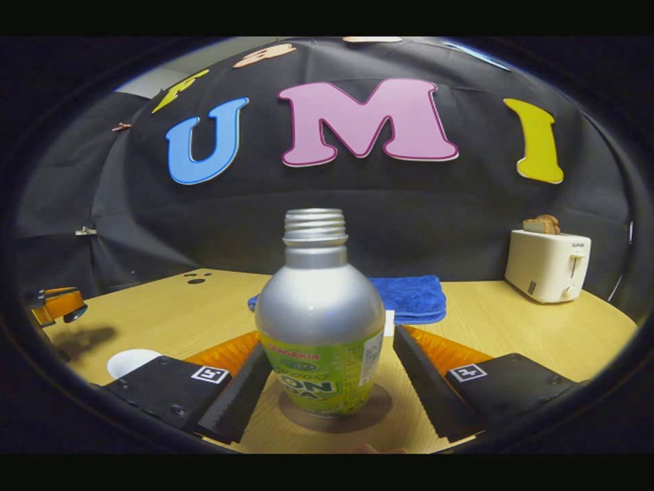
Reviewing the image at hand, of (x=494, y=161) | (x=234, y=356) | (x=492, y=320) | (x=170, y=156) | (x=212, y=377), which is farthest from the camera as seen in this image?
(x=170, y=156)

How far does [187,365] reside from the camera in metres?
0.07

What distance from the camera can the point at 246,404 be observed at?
0.07 m

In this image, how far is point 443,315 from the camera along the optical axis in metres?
0.28

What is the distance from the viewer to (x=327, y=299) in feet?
0.28

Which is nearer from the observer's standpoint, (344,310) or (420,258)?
(344,310)

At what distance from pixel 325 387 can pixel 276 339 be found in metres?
0.04

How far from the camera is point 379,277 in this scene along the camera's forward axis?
45.2cm

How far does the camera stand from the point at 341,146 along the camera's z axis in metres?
0.39

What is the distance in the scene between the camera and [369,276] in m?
0.47

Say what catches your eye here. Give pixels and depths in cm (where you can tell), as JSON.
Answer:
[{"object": "white toaster", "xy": [546, 266]}, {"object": "round brown coaster", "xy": [376, 407], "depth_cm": 13.3}]

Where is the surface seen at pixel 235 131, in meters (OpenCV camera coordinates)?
(-0.226, -0.316, 0.428)

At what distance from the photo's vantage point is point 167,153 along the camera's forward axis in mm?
456

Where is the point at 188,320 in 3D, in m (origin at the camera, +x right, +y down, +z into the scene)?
(-0.246, 0.147, 0.304)

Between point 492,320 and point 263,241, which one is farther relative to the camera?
point 263,241

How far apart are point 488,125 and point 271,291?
506mm

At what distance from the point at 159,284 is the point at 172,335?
35.7 centimetres
